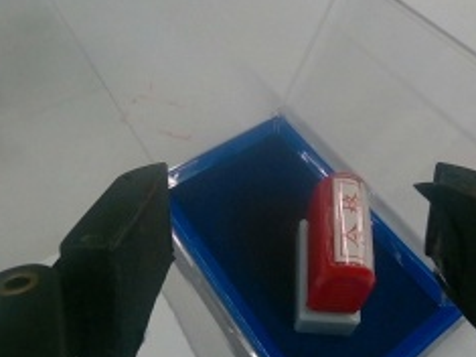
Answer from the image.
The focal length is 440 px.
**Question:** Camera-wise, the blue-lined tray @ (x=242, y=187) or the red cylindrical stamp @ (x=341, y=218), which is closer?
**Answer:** That's the red cylindrical stamp.

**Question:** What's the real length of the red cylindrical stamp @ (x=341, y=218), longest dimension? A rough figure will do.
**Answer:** Looks like 0.05 m.

